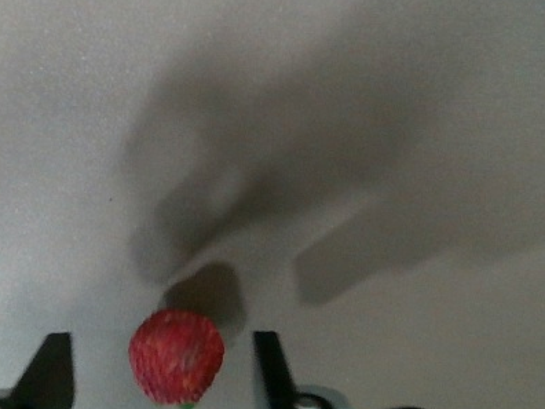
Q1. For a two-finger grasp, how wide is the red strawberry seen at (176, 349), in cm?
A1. 2.7 centimeters

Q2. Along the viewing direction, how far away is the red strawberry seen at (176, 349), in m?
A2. 0.154 meters

